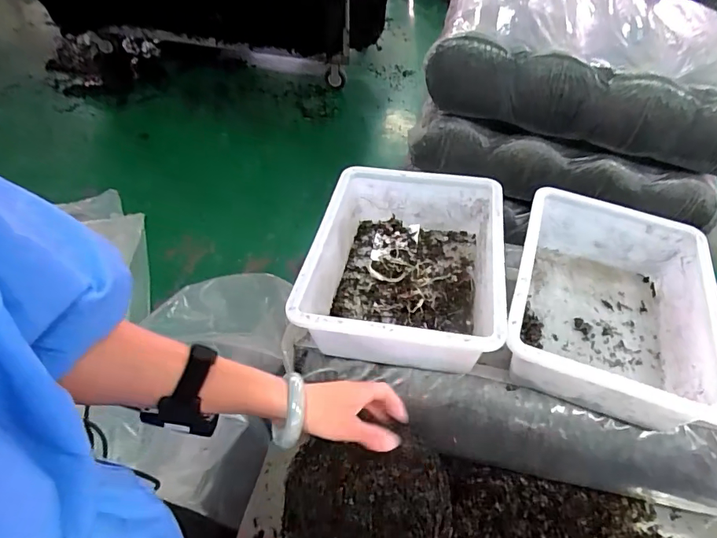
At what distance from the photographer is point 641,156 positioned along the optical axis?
1062 mm

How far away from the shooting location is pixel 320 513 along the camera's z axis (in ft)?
1.854

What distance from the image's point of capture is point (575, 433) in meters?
0.614

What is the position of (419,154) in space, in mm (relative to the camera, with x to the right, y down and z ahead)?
(166, -307, 1223)

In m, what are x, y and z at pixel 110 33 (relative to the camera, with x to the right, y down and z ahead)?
(-1.192, -1.143, 2.357)

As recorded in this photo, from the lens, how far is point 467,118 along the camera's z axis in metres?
1.122

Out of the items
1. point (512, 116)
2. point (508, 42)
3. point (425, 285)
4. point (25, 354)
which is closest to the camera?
point (25, 354)

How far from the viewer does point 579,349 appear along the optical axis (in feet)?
2.175

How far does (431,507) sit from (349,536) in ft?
0.339

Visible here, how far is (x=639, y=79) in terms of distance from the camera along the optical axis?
3.228 ft

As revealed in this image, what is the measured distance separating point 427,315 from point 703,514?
540 millimetres

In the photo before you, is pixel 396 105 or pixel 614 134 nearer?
pixel 614 134

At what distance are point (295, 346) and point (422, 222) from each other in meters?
0.322

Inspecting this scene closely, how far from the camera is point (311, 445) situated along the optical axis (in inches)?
23.88

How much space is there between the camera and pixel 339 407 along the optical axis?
0.476 metres

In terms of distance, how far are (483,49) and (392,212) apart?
1.570 feet

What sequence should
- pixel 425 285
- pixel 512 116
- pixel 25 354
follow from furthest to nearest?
1. pixel 512 116
2. pixel 425 285
3. pixel 25 354

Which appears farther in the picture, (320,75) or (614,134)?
(320,75)

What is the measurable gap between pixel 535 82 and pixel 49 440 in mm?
1100

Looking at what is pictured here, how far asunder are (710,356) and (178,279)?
1752 mm

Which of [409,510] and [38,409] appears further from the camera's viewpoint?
[409,510]

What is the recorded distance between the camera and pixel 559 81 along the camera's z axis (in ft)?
3.378

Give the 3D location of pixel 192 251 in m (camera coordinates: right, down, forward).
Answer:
(-0.670, -0.072, 1.946)
